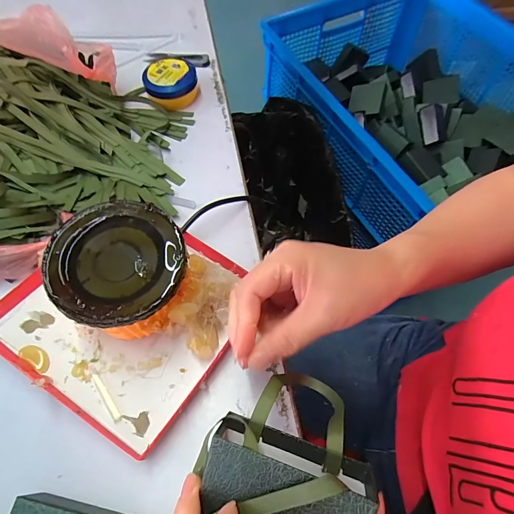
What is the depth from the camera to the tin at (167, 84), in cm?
46.8
